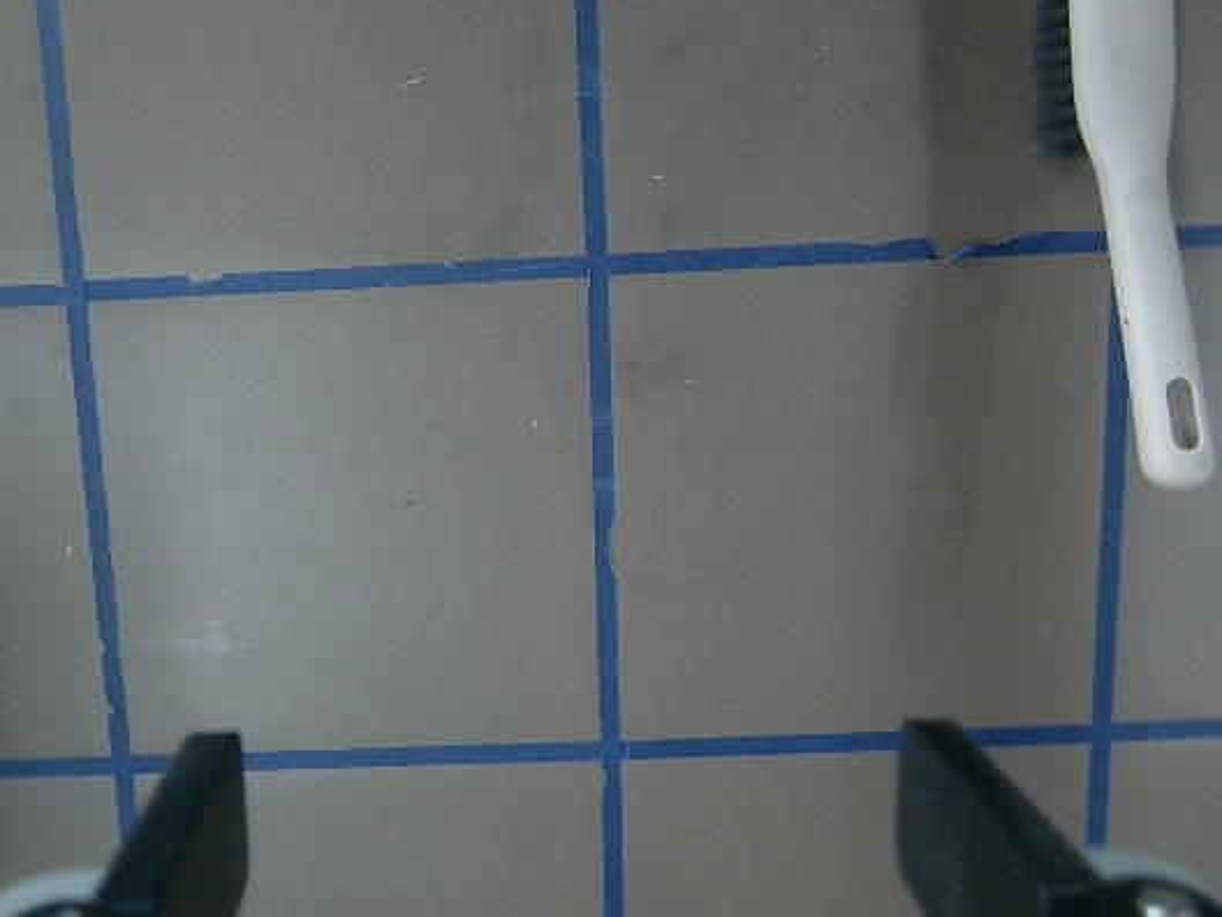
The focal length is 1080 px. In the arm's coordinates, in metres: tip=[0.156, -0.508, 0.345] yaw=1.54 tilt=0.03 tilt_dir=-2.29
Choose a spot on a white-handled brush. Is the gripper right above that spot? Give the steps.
White-handled brush: pixel (1107, 12)
Spot straight below the gripper: (537, 426)
Error right in the image ≈ 0.225 m
Error up in the image ≈ 0.169 m
Image right, in the arm's axes = (cos(yaw), sin(yaw)) = (cos(1.54), sin(1.54)) = (0.031, 1.000)
Image up, in the arm's axes = (-sin(yaw), cos(yaw)) = (-1.000, 0.031)
Move = error right × image right + error up × image up = 0.225 × (0.031, 1.000) + 0.169 × (-1.000, 0.031) = (-0.162, 0.230) m
Goal = tip + move = (0.156, -0.508) + (-0.162, 0.230) = (-0.006, -0.278) m
Length of the move = √((-0.162)² + 0.230²) = 0.281 m
Lined up (within 0.02 m)? 0.281 ≥ 0.02, so no
